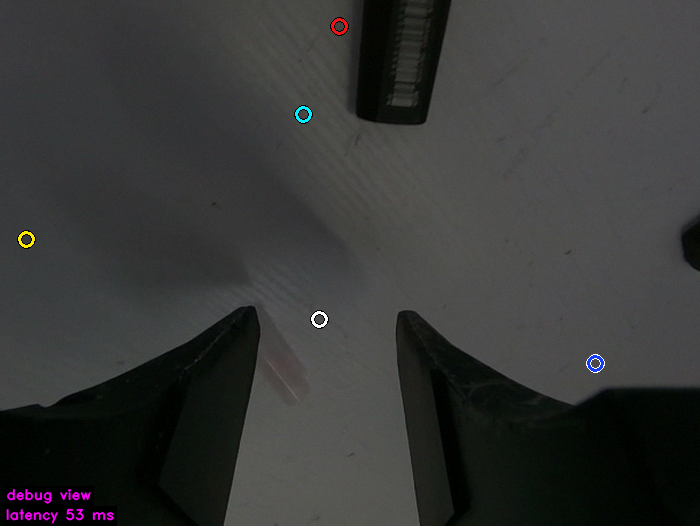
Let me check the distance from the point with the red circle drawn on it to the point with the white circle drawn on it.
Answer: 10.3 cm
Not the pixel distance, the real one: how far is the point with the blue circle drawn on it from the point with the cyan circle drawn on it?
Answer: 20.0 cm
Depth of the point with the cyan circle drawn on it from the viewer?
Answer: 14.4 cm
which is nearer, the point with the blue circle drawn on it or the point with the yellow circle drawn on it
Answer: the point with the yellow circle drawn on it
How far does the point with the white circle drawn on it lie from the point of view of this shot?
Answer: 17.8 cm
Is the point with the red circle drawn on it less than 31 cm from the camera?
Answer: yes
